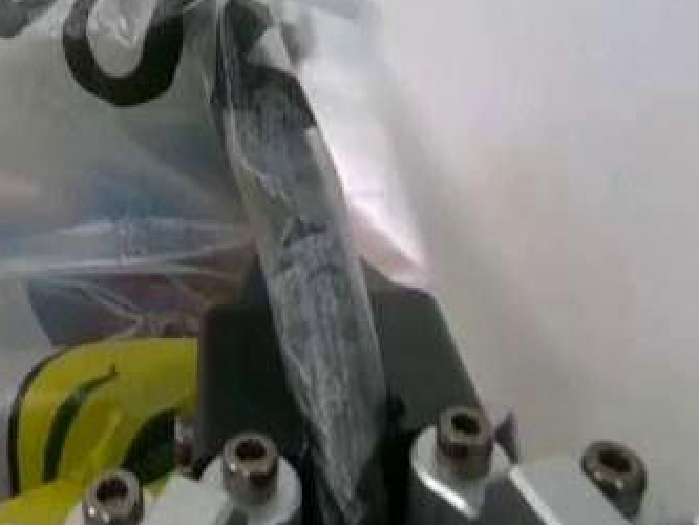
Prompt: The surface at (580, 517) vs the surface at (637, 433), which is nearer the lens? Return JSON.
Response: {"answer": "surface at (580, 517)"}

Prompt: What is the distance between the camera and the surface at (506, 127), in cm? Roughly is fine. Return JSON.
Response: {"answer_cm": 42}

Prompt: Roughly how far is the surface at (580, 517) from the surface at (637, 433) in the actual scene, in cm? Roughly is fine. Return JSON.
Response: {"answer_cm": 39}

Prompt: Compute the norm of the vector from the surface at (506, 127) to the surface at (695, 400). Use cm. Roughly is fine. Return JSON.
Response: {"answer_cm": 16}

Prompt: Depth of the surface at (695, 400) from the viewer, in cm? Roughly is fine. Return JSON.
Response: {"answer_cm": 43}

